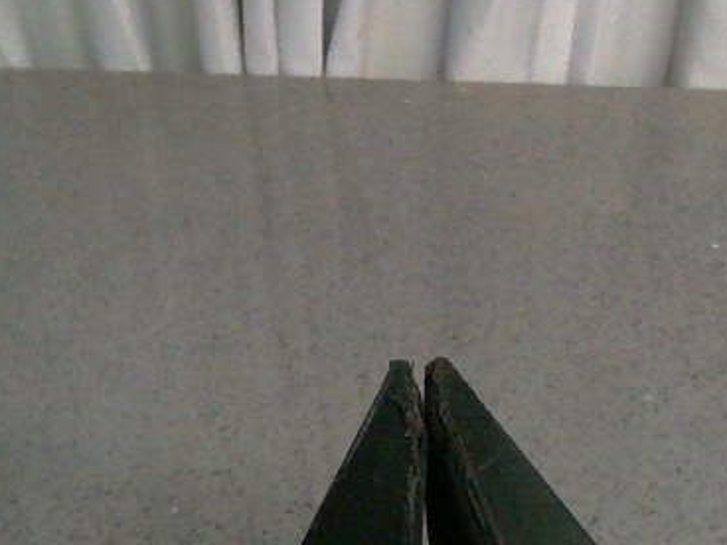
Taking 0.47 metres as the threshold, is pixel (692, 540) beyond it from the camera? No.
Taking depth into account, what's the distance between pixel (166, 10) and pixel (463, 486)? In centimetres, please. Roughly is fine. 66 centimetres.
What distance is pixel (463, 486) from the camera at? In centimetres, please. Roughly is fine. 8 centimetres.
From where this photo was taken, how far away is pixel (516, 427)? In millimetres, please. 371 millimetres.
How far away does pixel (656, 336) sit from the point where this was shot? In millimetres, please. 413 millimetres.
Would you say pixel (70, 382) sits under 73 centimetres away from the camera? Yes.
